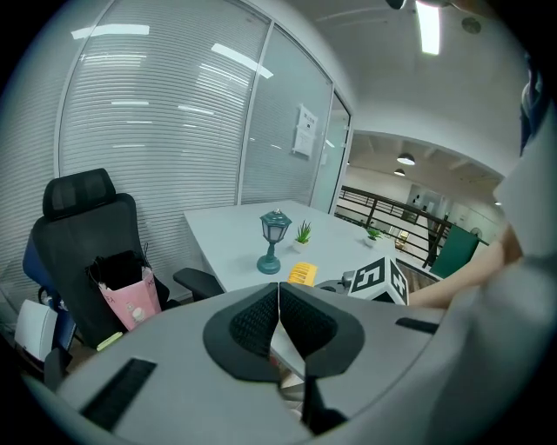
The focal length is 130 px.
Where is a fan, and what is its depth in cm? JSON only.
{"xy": [301, 273], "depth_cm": 19.2}
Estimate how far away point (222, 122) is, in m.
0.660
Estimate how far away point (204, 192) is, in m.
0.752
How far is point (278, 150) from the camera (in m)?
1.053
